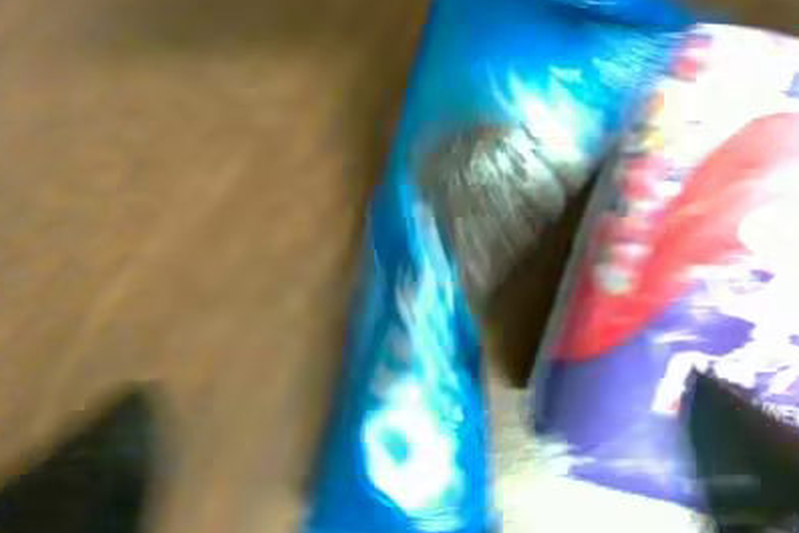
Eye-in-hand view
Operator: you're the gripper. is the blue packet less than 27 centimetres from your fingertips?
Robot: yes
